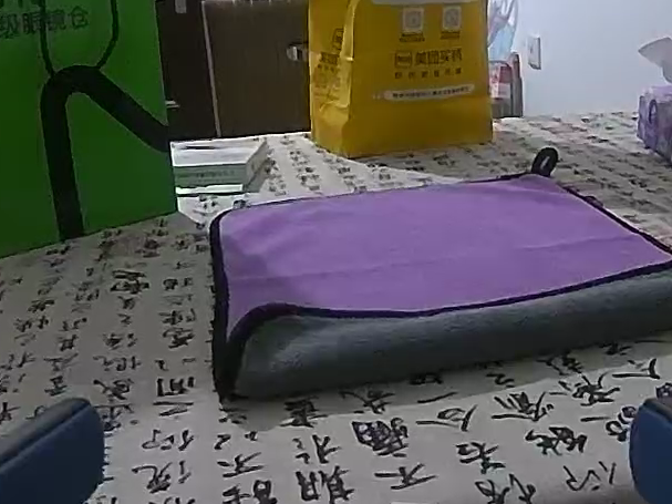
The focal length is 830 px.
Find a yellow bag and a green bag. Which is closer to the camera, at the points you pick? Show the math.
Yellow bag: at (401, 71), depth ≈ 85.8 cm
Green bag: at (43, 21), depth ≈ 58.6 cm
Comparison: 58.6 < 85.8
Closer: green bag
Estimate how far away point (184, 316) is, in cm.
47.3
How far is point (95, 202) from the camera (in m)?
0.64
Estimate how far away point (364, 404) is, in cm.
36.1
